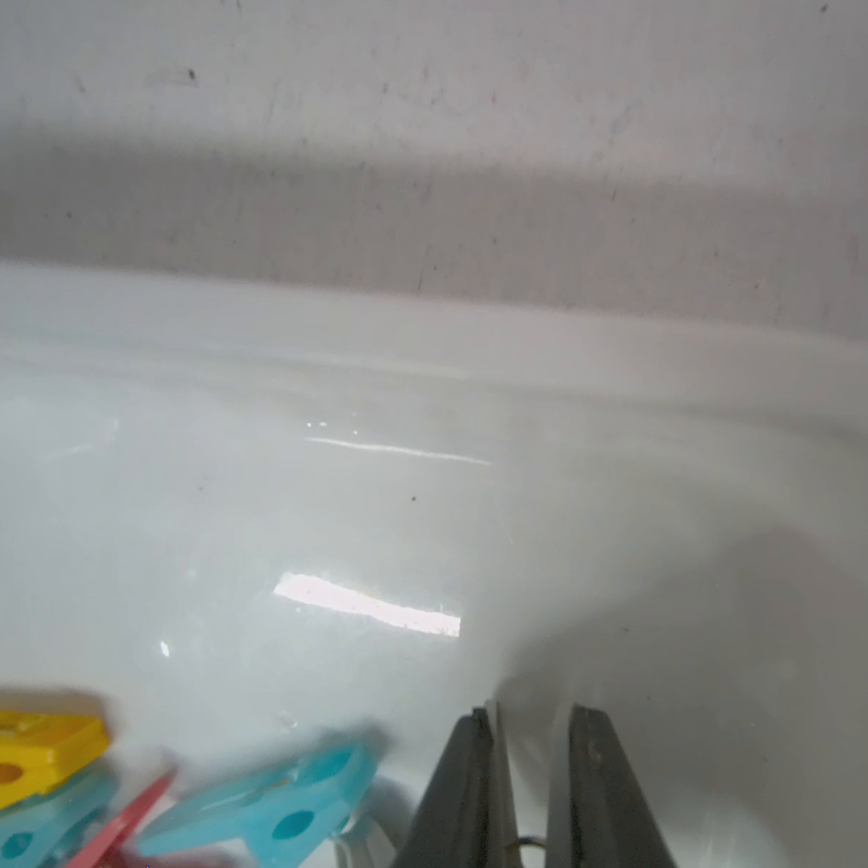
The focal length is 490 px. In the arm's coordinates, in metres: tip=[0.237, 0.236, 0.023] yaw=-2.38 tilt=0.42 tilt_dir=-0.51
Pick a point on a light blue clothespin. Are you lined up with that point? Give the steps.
Light blue clothespin: at (285, 809)
Spot straight below the gripper: (517, 693)
Error right in the image ≈ -0.050 m
Error up in the image ≈ -0.023 m
Image right, in the arm's axes = (cos(yaw), sin(yaw)) = (cos(-2.38), sin(-2.38)) = (-0.724, -0.690)
Image up, in the arm's axes = (-sin(yaw), cos(yaw)) = (0.690, -0.724)
Move = error right × image right + error up × image up = -0.050 × (-0.724, -0.690) + (-0.023) × (0.690, -0.724) = (0.020, 0.051) m
New position = tip + move = (0.237, 0.236) + (0.020, 0.051) = (0.257, 0.287) m
Length of the move = √(0.020² + 0.051²) = 0.055 m
Lined up (within 0.02 m)? 0.055 ≥ 0.02, so no
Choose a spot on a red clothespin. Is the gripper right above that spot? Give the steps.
Red clothespin: at (121, 830)
Spot straight below the gripper: (517, 693)
Error right in the image ≈ -0.092 m
Error up in the image ≈ -0.035 m
Image right, in the arm's axes = (cos(yaw), sin(yaw)) = (cos(-2.38), sin(-2.38)) = (-0.724, -0.690)
Image up, in the arm's axes = (-sin(yaw), cos(yaw)) = (0.690, -0.724)
Move = error right × image right + error up × image up = -0.092 × (-0.724, -0.690) + (-0.035) × (0.690, -0.724) = (0.042, 0.089) m
New position = tip + move = (0.237, 0.236) + (0.042, 0.089) = (0.279, 0.325) m
Length of the move = √(0.042² + 0.089²) = 0.098 m
Lined up (within 0.02 m)? 0.098 ≥ 0.02, so no
